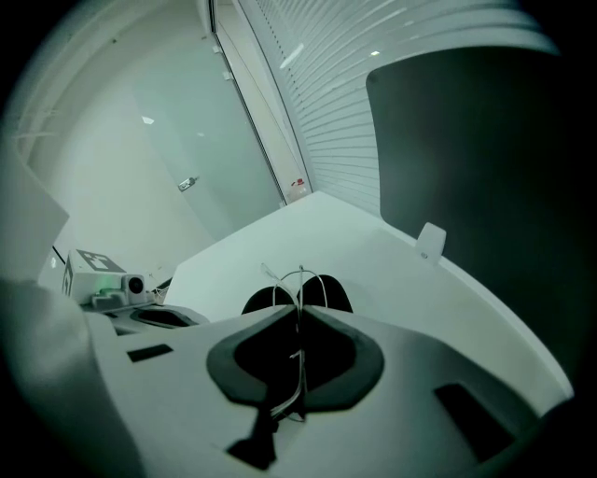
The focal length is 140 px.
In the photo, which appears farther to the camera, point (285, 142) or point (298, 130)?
point (285, 142)

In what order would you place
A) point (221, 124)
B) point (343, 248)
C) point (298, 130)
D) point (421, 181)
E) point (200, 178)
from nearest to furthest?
point (421, 181) → point (343, 248) → point (298, 130) → point (221, 124) → point (200, 178)

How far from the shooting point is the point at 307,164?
0.457 meters

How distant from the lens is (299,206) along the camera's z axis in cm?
40.6

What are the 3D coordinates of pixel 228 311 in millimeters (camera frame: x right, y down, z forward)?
(-118, 120, 203)

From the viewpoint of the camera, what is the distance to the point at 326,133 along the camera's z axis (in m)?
0.277

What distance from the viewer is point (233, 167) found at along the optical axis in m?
1.023

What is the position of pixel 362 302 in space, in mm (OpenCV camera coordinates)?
(78, 78, 156)

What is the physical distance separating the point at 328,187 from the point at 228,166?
100.3cm

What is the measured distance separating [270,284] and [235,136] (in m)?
1.212

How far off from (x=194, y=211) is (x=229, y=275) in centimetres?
117.8

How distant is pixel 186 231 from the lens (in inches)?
44.80

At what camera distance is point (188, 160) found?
34.18 inches

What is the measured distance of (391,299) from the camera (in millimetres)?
145

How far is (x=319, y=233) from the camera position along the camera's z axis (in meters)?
0.282

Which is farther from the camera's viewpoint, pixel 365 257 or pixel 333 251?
pixel 333 251

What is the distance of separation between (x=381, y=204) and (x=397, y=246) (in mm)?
75

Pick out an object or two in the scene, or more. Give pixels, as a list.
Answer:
- wire glasses (300,277)
